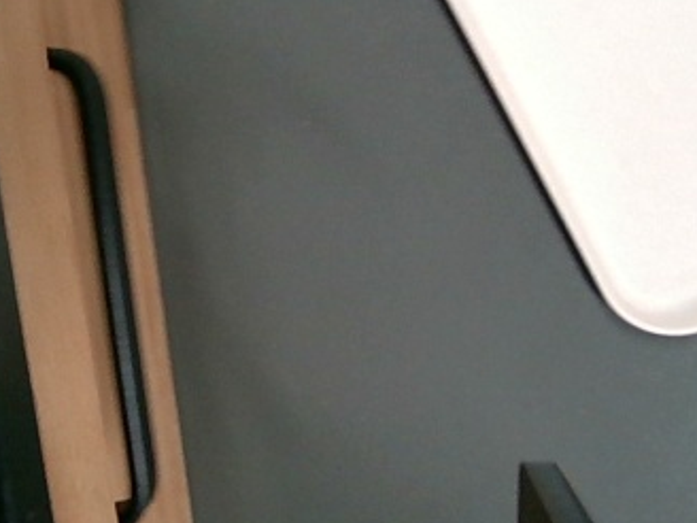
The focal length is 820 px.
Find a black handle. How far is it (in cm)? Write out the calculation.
Location: (86, 86)
Edge pixels: (73, 52), (143, 513)
Size in the image = sqrt((143 - 73)^2 + (513 - 52)^2) = 466 px
Actual size: about 16.0 cm
Distance = focal length * actual size / size in the image = 820 * 16.0 / 466 = 28.2 cm
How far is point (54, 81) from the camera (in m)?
0.268
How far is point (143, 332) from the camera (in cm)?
37.7
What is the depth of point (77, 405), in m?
0.217
